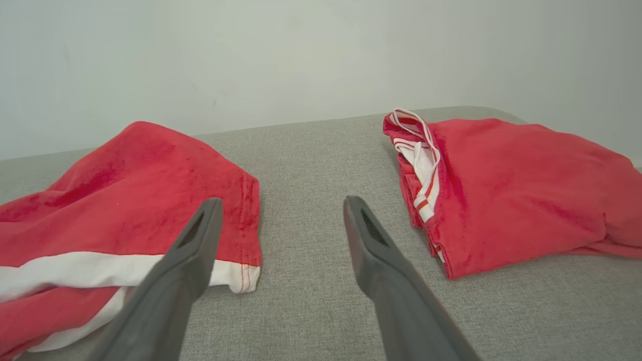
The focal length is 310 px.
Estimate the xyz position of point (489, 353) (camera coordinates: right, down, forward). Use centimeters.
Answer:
(9.9, 10.2, 17.7)

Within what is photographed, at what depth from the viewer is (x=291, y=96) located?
641 mm

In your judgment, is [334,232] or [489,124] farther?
[489,124]

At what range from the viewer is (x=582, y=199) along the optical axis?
0.781ft

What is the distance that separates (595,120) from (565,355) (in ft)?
2.541

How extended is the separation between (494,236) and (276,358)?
0.563ft

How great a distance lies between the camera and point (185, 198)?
0.214 metres

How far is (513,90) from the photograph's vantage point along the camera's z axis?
2.225ft

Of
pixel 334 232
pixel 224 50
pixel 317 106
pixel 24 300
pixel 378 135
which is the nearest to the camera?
pixel 24 300

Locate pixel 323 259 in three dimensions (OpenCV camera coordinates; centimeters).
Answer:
(0.2, 6.1, 23.1)

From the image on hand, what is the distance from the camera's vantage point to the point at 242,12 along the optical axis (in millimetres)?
556

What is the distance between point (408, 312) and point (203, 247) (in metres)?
0.058

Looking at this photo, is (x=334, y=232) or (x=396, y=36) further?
(x=396, y=36)

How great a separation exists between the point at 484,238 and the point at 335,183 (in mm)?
141

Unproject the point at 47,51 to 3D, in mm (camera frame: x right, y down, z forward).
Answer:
(-540, -257, 546)

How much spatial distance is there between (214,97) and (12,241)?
48.1 centimetres

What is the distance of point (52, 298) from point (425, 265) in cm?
25.0

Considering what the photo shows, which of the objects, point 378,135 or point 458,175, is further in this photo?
point 378,135

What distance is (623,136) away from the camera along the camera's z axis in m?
0.756

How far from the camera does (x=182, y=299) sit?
0.234ft

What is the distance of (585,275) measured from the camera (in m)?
0.217

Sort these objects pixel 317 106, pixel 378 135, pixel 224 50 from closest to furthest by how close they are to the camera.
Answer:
pixel 378 135 → pixel 224 50 → pixel 317 106

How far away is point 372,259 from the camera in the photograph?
0.083 m
